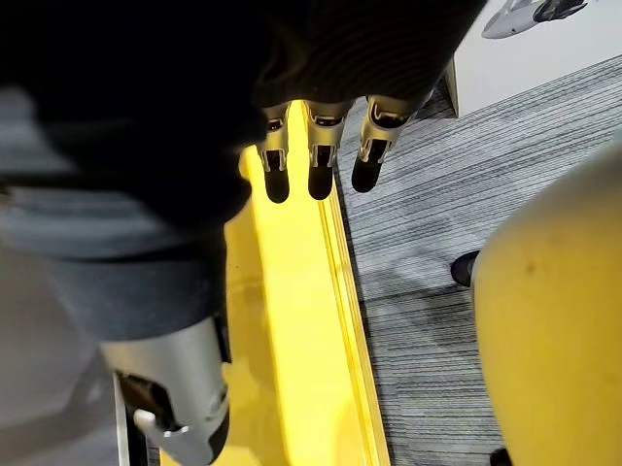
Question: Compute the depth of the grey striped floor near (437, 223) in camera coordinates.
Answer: Approximately 585 millimeters.

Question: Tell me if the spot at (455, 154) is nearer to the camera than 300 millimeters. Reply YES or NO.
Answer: NO

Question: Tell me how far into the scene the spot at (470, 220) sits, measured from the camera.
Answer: Around 547 millimeters.

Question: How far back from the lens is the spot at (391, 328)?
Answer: Estimated at 615 millimeters.

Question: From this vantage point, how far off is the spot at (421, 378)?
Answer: 577 millimeters or so.

